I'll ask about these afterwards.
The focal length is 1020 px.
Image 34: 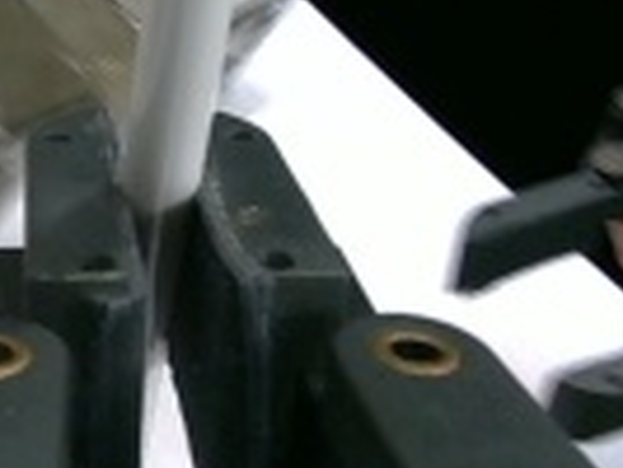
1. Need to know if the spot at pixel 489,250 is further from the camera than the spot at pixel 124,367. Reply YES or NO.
YES
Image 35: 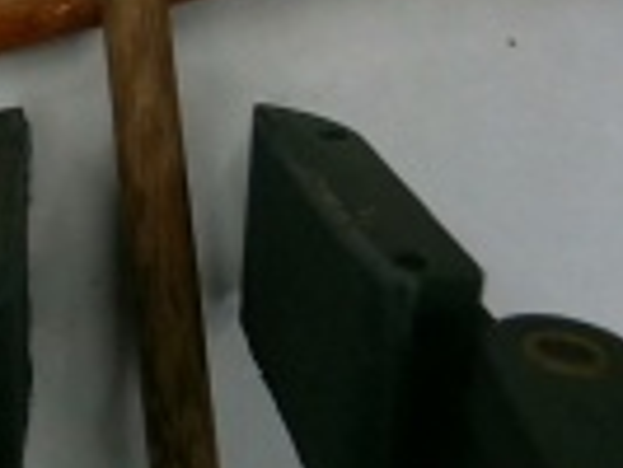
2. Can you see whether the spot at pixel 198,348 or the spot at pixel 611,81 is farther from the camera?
the spot at pixel 611,81
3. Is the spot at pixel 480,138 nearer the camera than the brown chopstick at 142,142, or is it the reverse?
The closer one is the brown chopstick at 142,142.
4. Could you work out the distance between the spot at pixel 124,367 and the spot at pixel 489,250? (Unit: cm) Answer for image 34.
I'd say 19.5 centimeters.
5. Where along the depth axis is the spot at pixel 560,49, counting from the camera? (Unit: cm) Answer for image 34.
Approximately 113.4 centimeters.
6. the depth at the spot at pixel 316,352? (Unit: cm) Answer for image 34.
That's 7.8 centimeters.
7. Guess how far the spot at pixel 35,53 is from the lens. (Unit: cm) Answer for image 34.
30.4 centimeters from the camera.
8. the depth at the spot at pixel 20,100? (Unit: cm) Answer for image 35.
I'd estimate 10.5 centimeters.
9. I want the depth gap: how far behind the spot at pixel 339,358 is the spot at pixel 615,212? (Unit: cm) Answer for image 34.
About 20.9 centimeters further away.
